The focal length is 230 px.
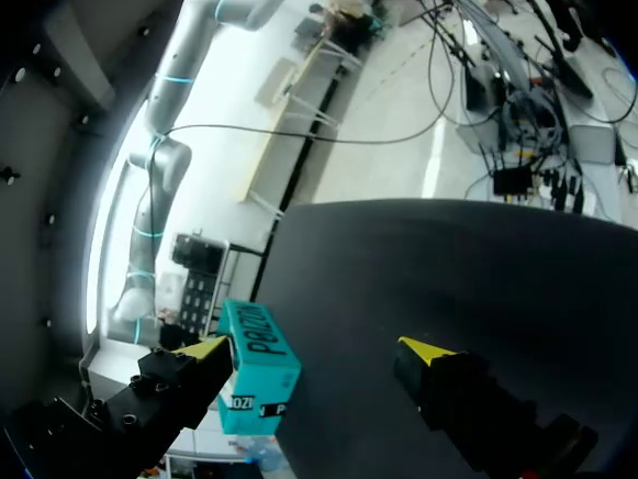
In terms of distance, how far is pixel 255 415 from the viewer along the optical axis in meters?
0.462

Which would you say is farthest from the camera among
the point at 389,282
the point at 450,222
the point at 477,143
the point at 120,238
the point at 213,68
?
the point at 213,68

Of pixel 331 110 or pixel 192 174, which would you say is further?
pixel 331 110

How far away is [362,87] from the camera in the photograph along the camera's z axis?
8.493ft

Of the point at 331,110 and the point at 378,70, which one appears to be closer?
the point at 378,70

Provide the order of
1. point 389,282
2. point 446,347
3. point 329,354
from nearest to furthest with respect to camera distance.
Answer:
point 446,347
point 389,282
point 329,354

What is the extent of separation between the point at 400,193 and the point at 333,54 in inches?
127.57

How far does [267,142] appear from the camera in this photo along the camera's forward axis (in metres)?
2.462

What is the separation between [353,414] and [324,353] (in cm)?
15.9

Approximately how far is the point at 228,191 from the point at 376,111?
208.7 cm

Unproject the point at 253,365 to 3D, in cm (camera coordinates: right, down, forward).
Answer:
(-14.6, 27.7, 44.5)

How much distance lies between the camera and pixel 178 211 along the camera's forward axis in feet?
8.640

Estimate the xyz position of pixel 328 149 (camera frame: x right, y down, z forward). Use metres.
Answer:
(0.129, -1.149, 2.823)

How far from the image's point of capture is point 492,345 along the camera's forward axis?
19.6 cm

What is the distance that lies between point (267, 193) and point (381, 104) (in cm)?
195.1

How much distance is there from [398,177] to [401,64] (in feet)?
5.303

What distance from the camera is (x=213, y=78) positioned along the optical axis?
257.5 cm

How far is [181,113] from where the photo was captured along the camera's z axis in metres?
2.476

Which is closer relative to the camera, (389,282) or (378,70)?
(389,282)

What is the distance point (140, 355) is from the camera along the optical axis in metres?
2.500

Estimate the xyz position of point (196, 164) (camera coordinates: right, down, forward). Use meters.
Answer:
(-1.626, -1.027, 2.673)

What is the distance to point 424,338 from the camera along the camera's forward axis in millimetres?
283

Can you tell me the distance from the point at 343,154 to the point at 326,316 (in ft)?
7.471
